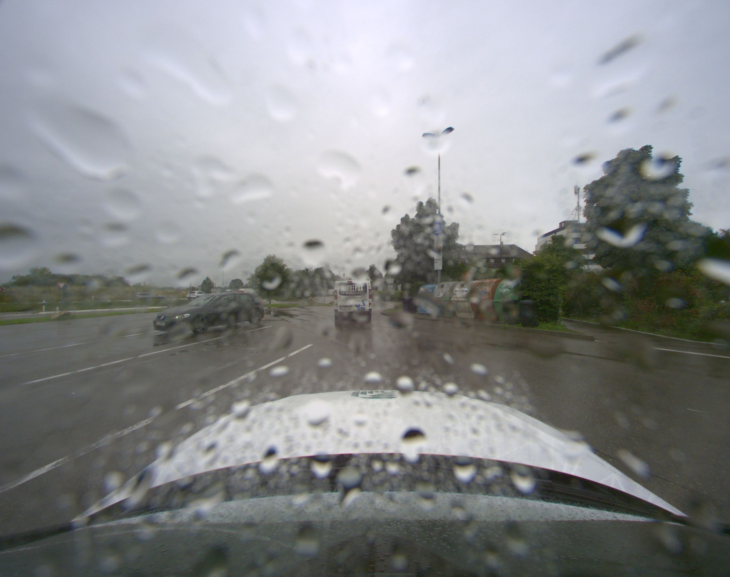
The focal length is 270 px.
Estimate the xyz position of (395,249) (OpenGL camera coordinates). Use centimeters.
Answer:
(182, 260, -1929)

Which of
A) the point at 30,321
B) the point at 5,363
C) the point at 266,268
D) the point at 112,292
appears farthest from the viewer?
the point at 112,292

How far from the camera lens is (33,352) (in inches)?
284

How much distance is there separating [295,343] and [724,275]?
36.3 ft

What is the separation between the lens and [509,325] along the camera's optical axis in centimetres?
961

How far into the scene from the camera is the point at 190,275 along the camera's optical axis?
21.6m

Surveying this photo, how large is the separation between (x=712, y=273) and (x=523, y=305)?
4.47 meters

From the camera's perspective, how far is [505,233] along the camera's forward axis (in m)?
41.9

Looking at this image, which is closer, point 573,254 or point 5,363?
point 5,363

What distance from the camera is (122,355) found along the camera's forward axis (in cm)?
669

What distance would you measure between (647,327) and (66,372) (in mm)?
15926

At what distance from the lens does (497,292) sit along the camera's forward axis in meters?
10.9

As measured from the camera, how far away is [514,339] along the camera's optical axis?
303 inches

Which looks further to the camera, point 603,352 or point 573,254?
point 573,254

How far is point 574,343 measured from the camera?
23.3ft

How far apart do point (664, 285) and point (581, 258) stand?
1478 cm

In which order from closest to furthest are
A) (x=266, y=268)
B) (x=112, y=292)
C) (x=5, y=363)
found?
(x=5, y=363) → (x=266, y=268) → (x=112, y=292)

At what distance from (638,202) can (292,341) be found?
13069 mm

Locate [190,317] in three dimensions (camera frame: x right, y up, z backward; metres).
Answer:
(-6.37, -1.08, -9.69)

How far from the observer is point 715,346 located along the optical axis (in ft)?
21.8

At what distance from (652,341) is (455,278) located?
8.62 m

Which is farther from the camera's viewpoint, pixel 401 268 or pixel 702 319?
pixel 401 268

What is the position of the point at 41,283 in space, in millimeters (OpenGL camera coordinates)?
(-58443, 575, -48625)
